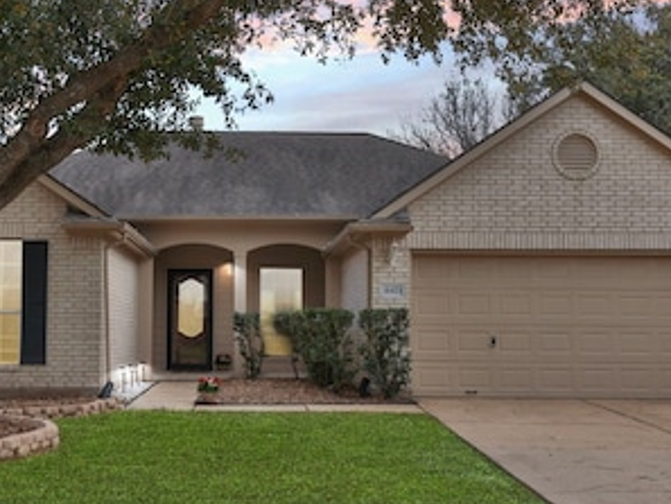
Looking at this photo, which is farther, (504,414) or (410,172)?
(410,172)

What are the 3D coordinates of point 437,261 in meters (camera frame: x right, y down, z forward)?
(1.56, 0.14, 14.01)

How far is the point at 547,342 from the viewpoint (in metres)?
14.1

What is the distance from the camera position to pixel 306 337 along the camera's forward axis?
14.2m

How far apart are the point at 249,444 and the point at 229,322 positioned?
9.04 meters

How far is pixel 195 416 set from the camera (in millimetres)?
10988

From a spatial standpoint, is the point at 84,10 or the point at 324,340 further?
the point at 324,340

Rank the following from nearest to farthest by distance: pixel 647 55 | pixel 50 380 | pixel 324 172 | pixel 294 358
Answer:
pixel 647 55
pixel 50 380
pixel 294 358
pixel 324 172

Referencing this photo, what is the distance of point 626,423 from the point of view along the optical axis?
441 inches

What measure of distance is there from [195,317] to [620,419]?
9.32 meters

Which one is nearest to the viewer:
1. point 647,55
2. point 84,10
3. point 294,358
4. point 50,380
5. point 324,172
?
point 84,10

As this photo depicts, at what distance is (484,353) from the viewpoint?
13972mm

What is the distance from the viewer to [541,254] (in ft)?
46.2

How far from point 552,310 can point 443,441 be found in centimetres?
523

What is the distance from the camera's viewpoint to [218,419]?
1077 centimetres

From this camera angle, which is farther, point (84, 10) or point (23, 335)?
point (23, 335)

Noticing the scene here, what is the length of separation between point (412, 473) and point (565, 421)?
425 cm

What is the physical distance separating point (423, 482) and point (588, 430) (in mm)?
3949

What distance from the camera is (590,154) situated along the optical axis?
554 inches

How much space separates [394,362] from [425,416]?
1854 millimetres

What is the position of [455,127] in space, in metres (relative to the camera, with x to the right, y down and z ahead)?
(4.40, -4.64, 33.62)

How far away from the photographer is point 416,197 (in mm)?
13717

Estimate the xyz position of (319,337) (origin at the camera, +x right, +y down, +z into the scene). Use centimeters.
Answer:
(-27, 135, 1396)
